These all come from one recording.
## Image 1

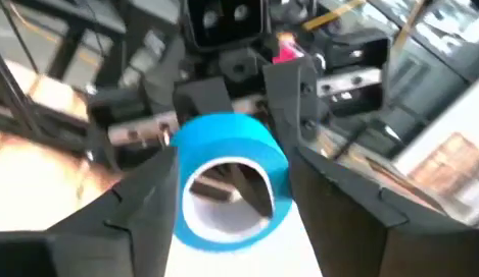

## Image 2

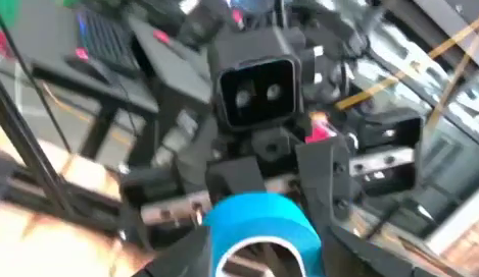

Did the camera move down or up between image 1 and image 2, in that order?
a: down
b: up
b
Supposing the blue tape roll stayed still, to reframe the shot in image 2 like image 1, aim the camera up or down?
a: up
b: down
b
